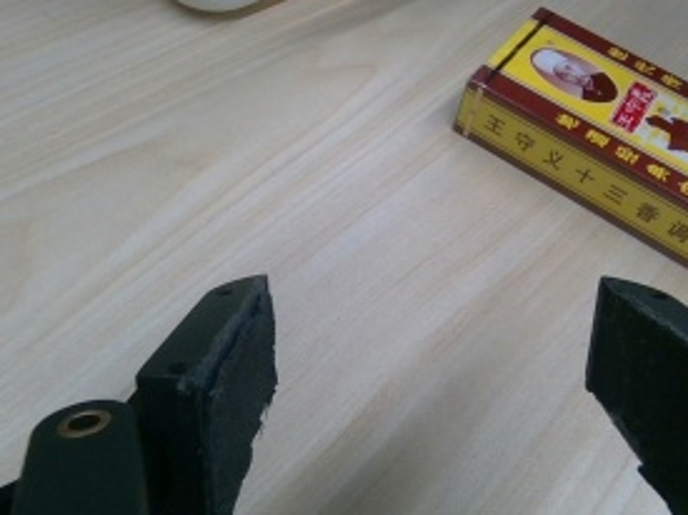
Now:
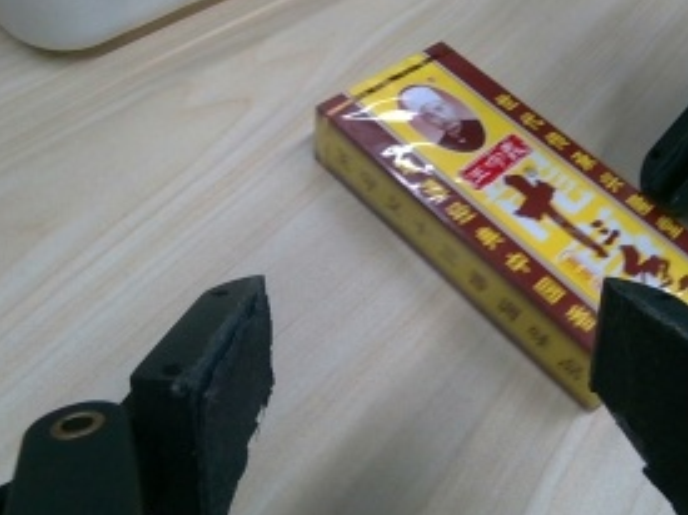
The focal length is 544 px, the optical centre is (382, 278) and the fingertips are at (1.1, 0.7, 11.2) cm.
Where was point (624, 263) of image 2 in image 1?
out of view
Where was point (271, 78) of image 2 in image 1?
[393, 48]
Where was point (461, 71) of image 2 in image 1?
[570, 31]
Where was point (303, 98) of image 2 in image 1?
[425, 66]
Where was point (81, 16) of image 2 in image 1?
out of view
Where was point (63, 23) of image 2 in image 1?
out of view
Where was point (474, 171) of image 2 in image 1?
[620, 117]
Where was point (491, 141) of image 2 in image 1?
[622, 89]
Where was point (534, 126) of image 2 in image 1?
[648, 72]
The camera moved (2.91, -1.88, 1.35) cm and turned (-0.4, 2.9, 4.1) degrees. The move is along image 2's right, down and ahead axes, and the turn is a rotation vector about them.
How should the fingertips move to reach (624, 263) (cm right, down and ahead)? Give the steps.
In image 1: out of view, so can't triangulate
Estimated depth ≈ 15.1 cm
Right of the camera = (x - centre x) × depth / focal length = (624 - 382) × 15.1 / 544 = 6.7 cm
Down from the camera = (y - centre y) × depth / focal length = (263 - 278) × 15.1 / 544 = -0.4 cm
From the fingertips = (right, down, depth) - fingertips = (6.7, -0.4, 15.1) - (1.1, 0.7, 11.2) = (5.6, -1.1, 3.9) cm
If I closed now, would that point be between the fingertips? no
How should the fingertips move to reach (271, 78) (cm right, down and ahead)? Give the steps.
In image 1: (393, 48)
Lens distortion: small
Without the rotation = (393, 48) rotated by (0.4, -2.9, -4.1) degrees = (349, 44)
Parallax in x = 349 - 271 = 78 px
Pixels from centre = 349 - 382 = -33 px
Depth = (focal length × move right - pixels from centre × move ahead) / parallax = (544 × 2.91 - (-33) × 1.35) / 78 = (1583.04 - (-44.55)) / 78 = 1627.59 / 78 = 20.9 cm
Right of the camera = (x - centre x) × depth / focal length = (271 - 382) × 20.9 / 544 = -4.3 cm
Down from the camera = (y - centre y) × depth / focal length = (78 - 278) × 20.9 / 544 = -7.7 cm
From the fingertips = (right, down, depth) - fingertips = (-4.3, -7.7, 20.9) - (1.1, 0.7, 11.2) = (-5.4, -8.4, 9.7) cm
If I closed now, would that point be between the fingertips? no
